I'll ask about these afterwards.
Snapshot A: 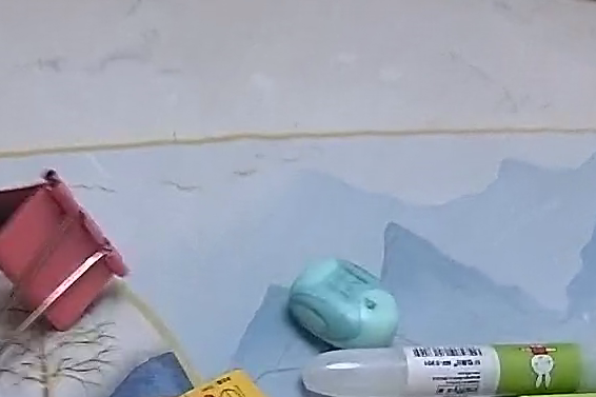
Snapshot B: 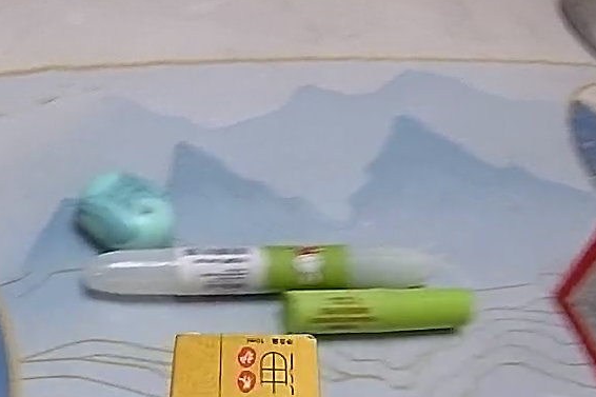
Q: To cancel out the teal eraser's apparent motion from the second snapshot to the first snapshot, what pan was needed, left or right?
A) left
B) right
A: B) right
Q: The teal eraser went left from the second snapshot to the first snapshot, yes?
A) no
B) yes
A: A) no
